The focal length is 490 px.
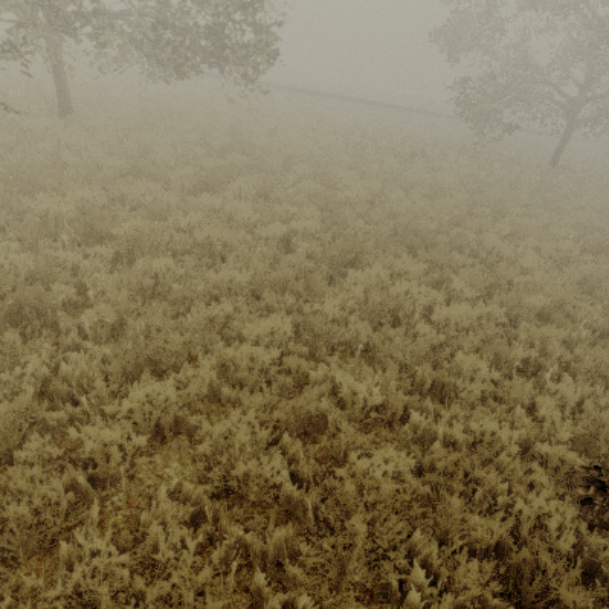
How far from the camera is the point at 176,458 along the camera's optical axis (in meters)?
4.90

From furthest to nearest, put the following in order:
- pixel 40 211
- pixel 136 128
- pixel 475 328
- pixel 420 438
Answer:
pixel 136 128 → pixel 40 211 → pixel 475 328 → pixel 420 438

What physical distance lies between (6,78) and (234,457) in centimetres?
2174

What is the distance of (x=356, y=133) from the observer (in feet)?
73.2

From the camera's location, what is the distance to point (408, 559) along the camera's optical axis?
4012mm

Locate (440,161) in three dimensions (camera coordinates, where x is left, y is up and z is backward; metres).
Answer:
(-5.63, 5.87, -19.82)

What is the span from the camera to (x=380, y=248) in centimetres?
1019

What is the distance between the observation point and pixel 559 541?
3.88 m

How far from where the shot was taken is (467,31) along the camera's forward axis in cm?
2391

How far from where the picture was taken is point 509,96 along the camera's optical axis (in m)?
21.8

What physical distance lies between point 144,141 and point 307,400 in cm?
1360

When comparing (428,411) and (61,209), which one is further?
(61,209)

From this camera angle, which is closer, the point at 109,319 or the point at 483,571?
the point at 483,571

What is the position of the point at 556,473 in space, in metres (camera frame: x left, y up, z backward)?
(-2.85, -1.91, -5.16)

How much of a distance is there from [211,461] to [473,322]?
4954mm

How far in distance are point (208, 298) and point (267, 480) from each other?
359cm

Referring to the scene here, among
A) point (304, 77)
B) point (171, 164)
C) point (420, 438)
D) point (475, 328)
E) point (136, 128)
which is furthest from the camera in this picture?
point (304, 77)

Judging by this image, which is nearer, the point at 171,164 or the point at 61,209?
the point at 61,209

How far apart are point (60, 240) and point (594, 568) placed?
8.44 metres

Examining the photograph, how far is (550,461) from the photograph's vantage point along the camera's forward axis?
4.91 m

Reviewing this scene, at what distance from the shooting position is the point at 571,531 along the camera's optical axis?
389cm

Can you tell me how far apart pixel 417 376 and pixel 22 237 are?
670cm

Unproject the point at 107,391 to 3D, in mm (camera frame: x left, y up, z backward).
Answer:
(1972, -895, -5180)
